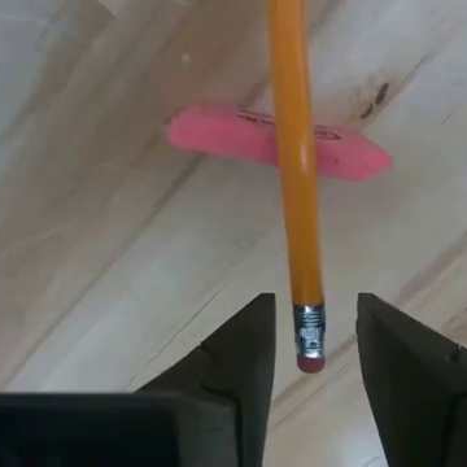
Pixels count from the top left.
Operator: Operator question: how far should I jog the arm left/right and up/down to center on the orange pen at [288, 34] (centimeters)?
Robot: The gripper is lined up with the orange pen once it moves 1 cm left and 6 cm up.
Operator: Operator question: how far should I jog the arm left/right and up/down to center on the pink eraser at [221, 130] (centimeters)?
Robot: The gripper is lined up with the pink eraser at [221, 130] once it moves 2 cm left and 5 cm up.
